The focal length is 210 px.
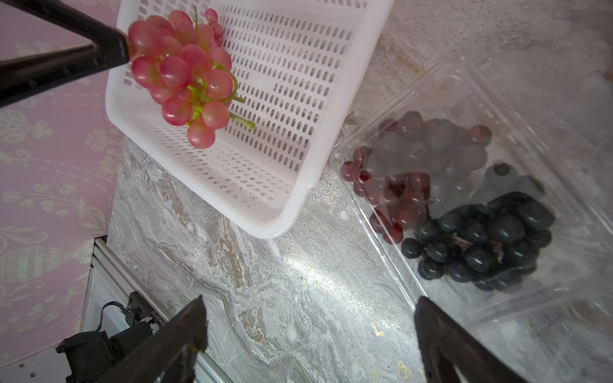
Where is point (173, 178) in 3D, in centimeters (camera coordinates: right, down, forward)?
(-25.7, -1.7, 41.6)

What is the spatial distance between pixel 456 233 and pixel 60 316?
2.962 feet

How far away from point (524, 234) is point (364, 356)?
0.672ft

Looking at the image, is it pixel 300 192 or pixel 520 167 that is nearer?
pixel 300 192

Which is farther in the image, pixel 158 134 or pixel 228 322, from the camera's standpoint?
pixel 228 322

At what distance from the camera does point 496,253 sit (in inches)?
6.08

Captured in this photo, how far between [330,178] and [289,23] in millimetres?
204

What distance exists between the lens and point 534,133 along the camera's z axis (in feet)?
0.612

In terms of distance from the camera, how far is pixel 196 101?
146mm

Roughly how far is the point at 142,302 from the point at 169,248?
0.141 metres

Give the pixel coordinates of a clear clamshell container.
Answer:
(448, 71)

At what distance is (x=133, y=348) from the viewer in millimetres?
383

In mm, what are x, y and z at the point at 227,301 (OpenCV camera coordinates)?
(-128, 173, 351)

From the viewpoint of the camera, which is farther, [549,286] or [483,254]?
[549,286]

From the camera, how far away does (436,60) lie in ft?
0.718

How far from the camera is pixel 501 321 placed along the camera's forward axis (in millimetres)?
197

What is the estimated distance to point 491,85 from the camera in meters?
0.199

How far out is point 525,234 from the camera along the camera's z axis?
0.476ft
